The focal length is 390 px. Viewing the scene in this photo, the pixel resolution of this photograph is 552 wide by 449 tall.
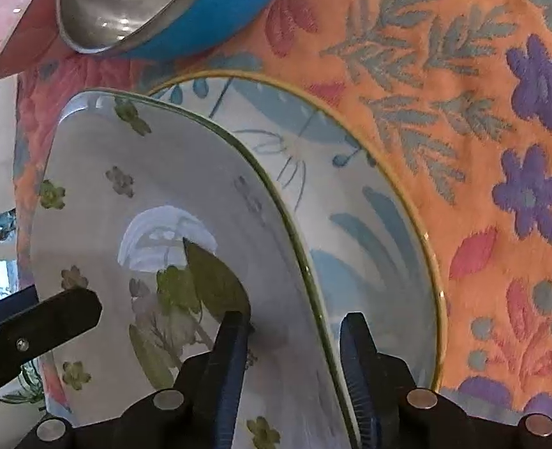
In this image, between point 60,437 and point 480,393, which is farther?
point 480,393

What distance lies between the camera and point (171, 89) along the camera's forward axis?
0.154m

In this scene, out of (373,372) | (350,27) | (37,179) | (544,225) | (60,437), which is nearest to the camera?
(60,437)

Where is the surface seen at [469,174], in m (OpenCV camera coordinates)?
(0.068, -0.018, 0.127)

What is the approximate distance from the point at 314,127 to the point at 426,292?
0.214 feet

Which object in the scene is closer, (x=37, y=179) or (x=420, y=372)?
(x=420, y=372)

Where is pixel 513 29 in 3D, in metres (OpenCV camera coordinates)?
(0.085, -0.070, 0.110)

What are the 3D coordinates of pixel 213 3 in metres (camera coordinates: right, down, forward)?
(-0.022, -0.075, 0.119)

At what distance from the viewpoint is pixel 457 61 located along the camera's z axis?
0.404 ft

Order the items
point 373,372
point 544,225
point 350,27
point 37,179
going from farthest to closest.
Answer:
1. point 37,179
2. point 350,27
3. point 544,225
4. point 373,372

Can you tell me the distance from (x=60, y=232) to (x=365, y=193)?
0.367ft

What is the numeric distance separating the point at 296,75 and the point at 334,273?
0.270 ft

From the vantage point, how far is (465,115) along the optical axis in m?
0.125

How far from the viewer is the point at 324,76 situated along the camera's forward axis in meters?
0.150

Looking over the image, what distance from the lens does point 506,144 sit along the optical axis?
119mm

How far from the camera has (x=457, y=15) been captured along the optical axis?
120 mm

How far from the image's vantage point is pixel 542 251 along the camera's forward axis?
0.114m

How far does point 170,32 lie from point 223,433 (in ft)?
0.411

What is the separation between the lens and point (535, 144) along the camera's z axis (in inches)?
4.44

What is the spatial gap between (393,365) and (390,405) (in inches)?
0.62

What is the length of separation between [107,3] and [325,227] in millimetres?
146

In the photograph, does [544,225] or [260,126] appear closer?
[544,225]

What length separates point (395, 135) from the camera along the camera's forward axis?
0.139m
